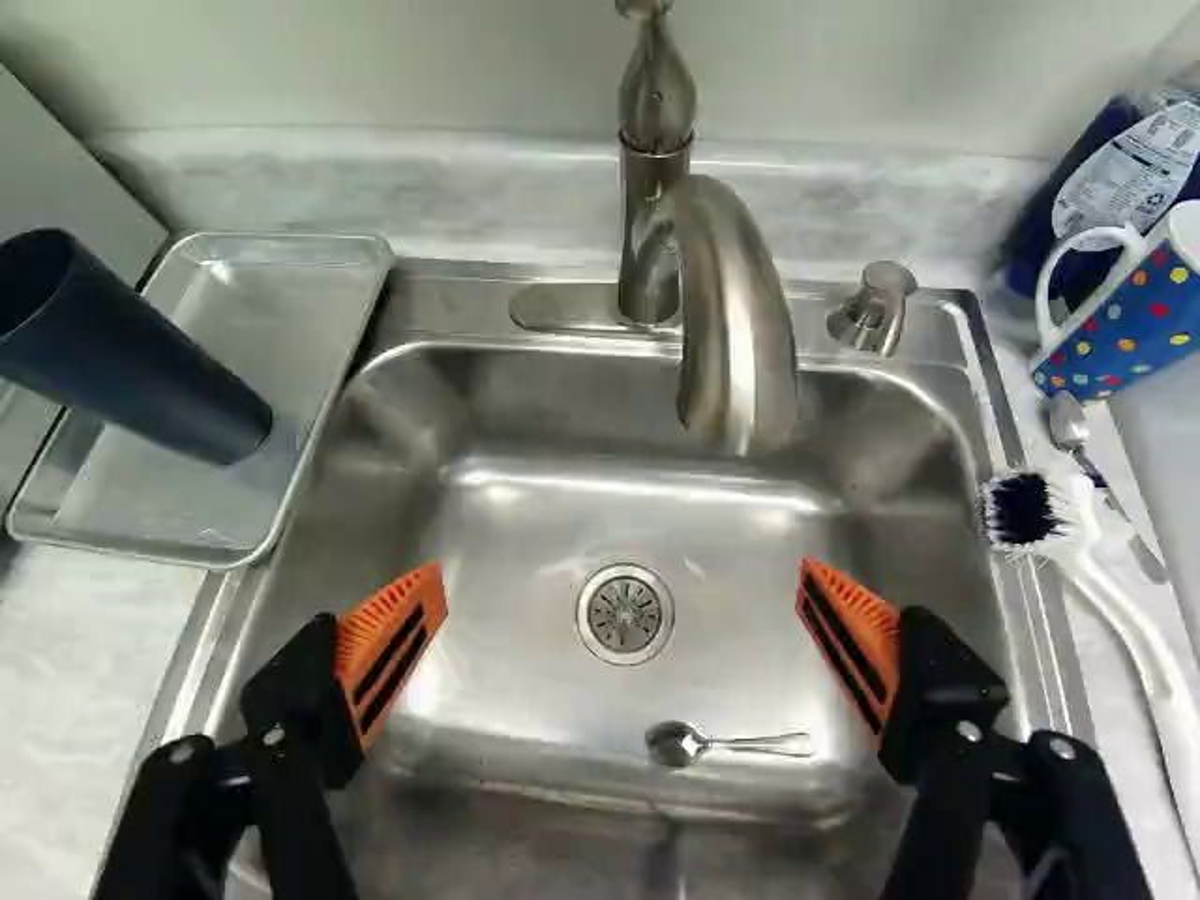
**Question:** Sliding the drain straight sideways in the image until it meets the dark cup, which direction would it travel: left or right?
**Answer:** left

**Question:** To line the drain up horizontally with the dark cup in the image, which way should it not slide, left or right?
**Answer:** right

